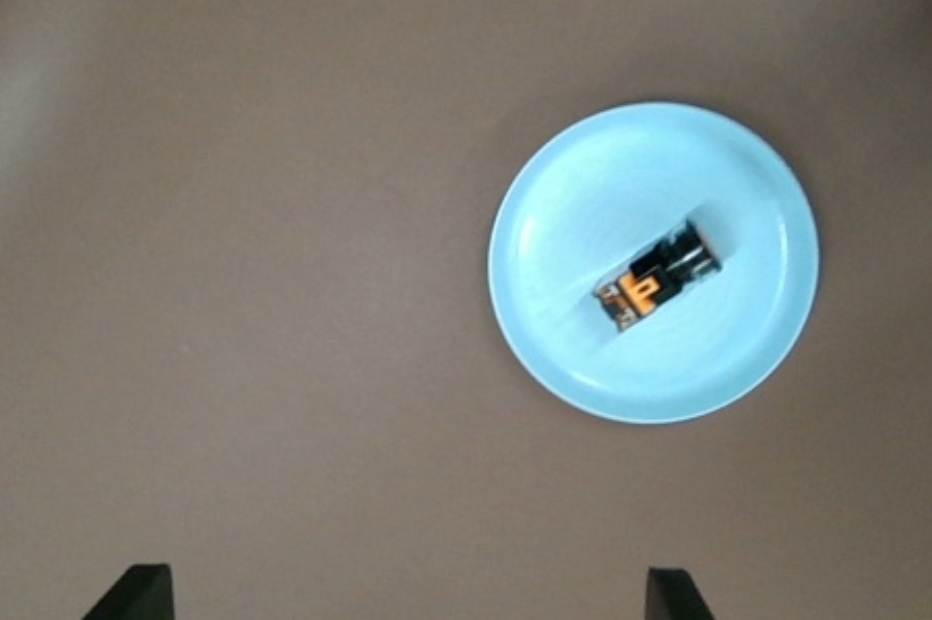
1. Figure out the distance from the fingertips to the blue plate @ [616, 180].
about 34.7 centimetres
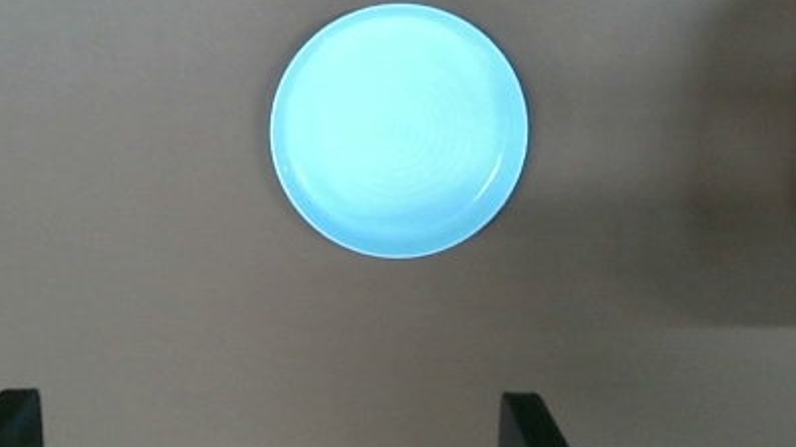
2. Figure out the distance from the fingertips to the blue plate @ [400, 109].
about 42.4 centimetres
